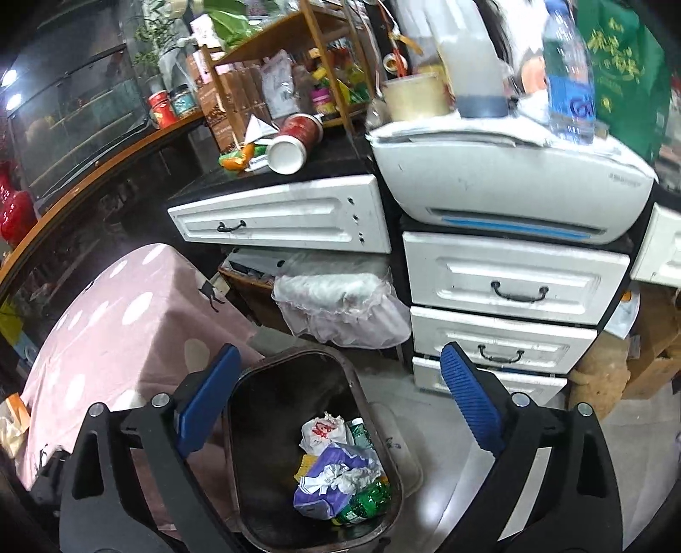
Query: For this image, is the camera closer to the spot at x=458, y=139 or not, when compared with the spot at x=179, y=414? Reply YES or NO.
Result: NO
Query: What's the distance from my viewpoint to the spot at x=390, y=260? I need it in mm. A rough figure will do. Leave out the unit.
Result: 543
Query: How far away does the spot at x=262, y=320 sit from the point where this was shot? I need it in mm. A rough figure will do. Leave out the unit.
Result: 1047
